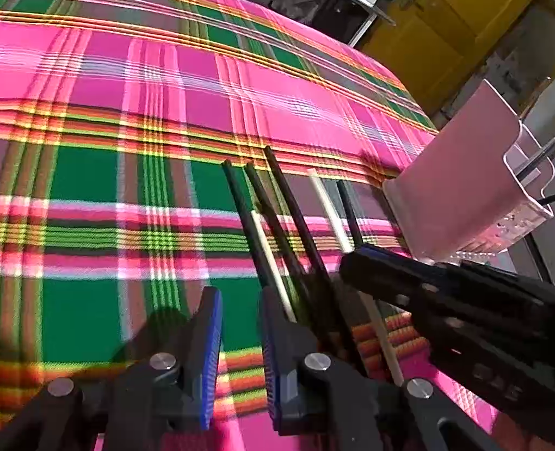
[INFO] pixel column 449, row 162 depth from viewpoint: 24.5 cm.
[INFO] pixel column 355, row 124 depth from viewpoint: 34.2 cm.
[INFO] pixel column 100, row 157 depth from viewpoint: 15.9 cm.
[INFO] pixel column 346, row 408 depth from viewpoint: 6.5 cm.
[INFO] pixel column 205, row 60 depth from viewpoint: 26.1 cm.
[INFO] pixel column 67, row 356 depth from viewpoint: 10.5 cm.
